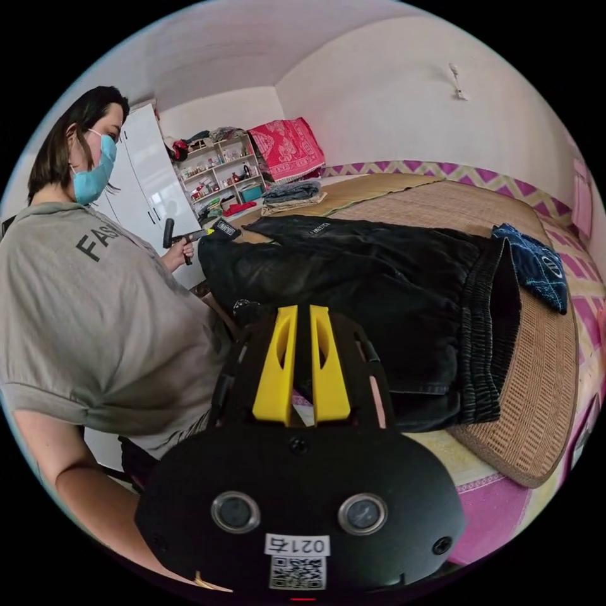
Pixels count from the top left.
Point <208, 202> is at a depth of 128.7 inches.
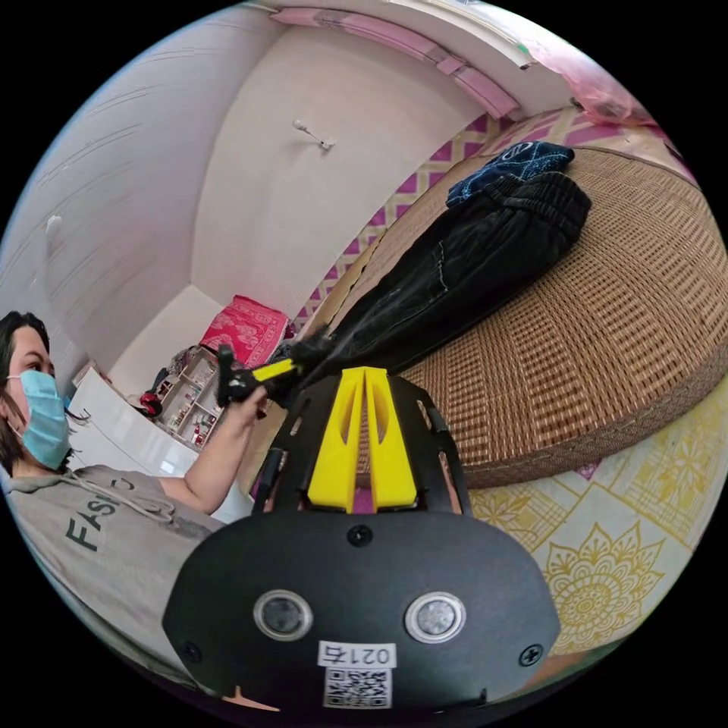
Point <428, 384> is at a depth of 19.2 inches.
